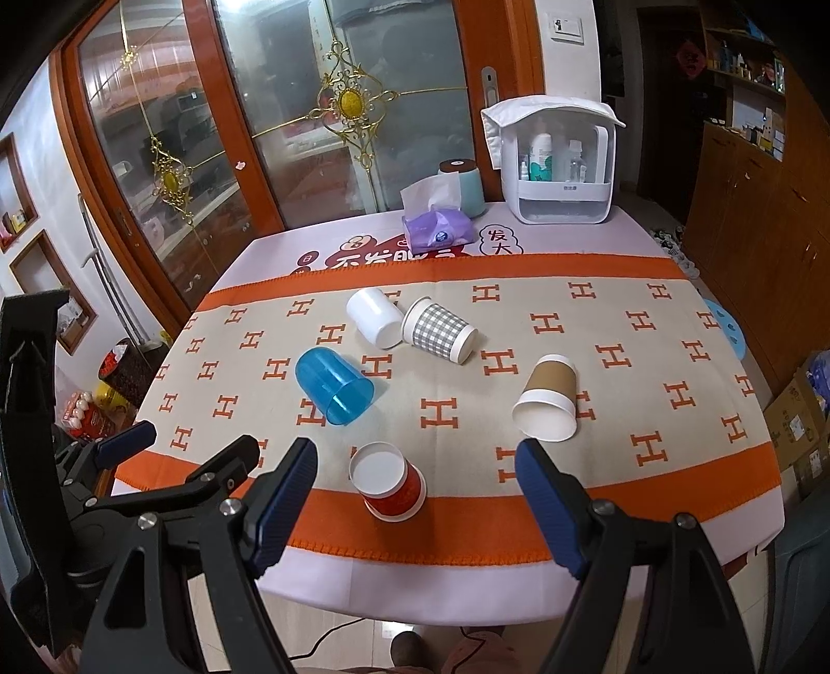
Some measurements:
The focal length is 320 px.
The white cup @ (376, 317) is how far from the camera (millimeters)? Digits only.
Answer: 436
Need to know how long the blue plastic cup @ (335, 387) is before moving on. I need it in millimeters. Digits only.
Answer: 111
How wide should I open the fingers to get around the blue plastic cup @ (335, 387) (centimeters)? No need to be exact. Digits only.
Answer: 6
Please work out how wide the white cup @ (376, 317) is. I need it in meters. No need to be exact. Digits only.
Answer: 0.06
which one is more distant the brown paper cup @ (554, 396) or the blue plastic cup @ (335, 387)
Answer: blue plastic cup
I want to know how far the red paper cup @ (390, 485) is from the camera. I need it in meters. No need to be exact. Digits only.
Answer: 0.26
